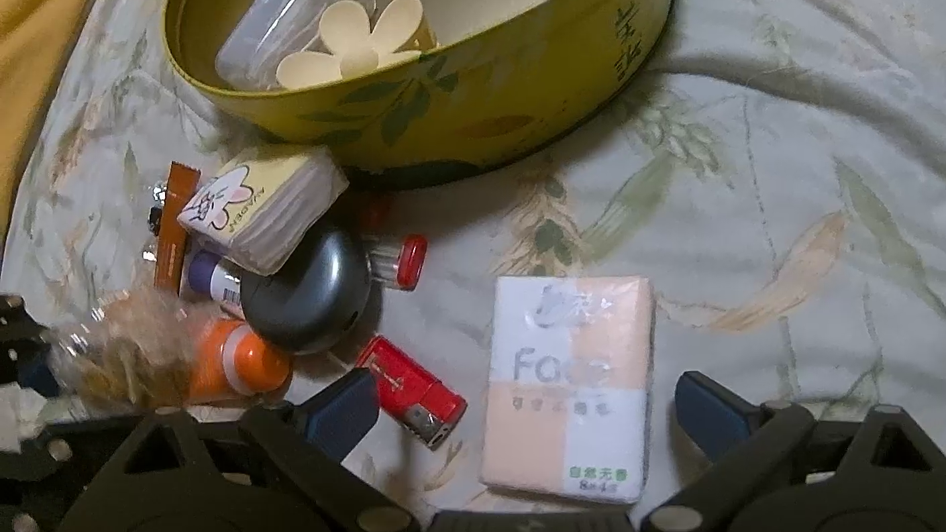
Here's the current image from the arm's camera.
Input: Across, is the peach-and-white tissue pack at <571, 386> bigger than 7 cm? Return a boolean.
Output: false
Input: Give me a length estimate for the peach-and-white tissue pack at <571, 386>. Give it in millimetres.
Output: 71 mm
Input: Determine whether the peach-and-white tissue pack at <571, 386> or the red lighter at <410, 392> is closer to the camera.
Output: the peach-and-white tissue pack
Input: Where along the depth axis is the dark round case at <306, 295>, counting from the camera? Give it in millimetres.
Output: 176 mm
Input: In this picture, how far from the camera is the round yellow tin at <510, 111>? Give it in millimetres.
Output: 180 mm
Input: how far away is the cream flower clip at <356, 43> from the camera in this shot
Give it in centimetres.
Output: 20.4 cm
